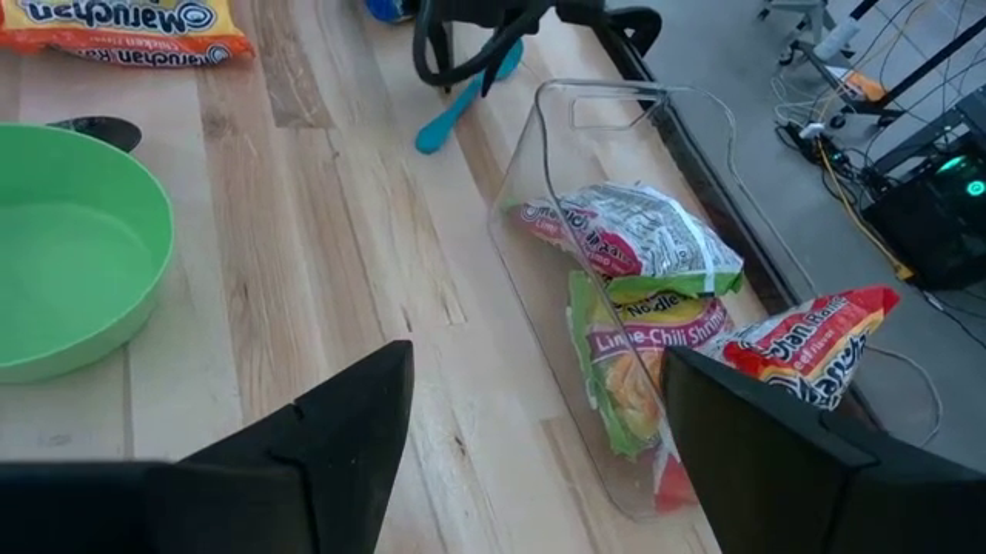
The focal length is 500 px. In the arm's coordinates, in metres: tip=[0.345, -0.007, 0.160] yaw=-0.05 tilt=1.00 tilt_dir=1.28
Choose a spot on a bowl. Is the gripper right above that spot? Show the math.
Bowl: pixel (87, 228)
Spot straight below the gripper: (391, 507)
Gap right in the image ≈ -0.173 m
Gap up in the image ≈ 0.119 m
Image right, in the arm's axes = (cos(yaw), sin(yaw)) = (cos(-0.05), sin(-0.05)) = (0.999, -0.050)
Image up, in the arm's axes = (-sin(yaw), cos(yaw)) = (0.050, 0.999)
Move = gap right × image right + gap up × image up = -0.173 × (0.999, -0.050) + 0.119 × (0.050, 0.999) = (-0.167, 0.128) m
Goal = tip + move = (0.345, -0.007) + (-0.167, 0.128) = (0.178, 0.121) m
Distance to move = √((-0.167)² + 0.128²) = 0.210 m
Lined up (within 0.02 m)? 0.210 ≥ 0.02, so no
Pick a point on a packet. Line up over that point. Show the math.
Packet: pixel (148, 33)
Spot straight below the gripper: (391, 507)
Gap right in the image ≈ -0.189 m
Gap up in the image ≈ 0.257 m
Image right, in the arm's axes = (cos(yaw), sin(yaw)) = (cos(-0.05), sin(-0.05)) = (0.999, -0.050)
Image up, in the arm's axes = (-sin(yaw), cos(yaw)) = (0.050, 0.999)
Move = gap right × image right + gap up × image up = -0.189 × (0.999, -0.050) + 0.257 × (0.050, 0.999) = (-0.176, 0.266) m
Goal = tip + move = (0.345, -0.007) + (-0.176, 0.266) = (0.169, 0.259) m
Distance to move = √((-0.176)² + 0.266²) = 0.319 m
Lined up before the move (within 0.02 m)? 0.319 ≥ 0.02, so no
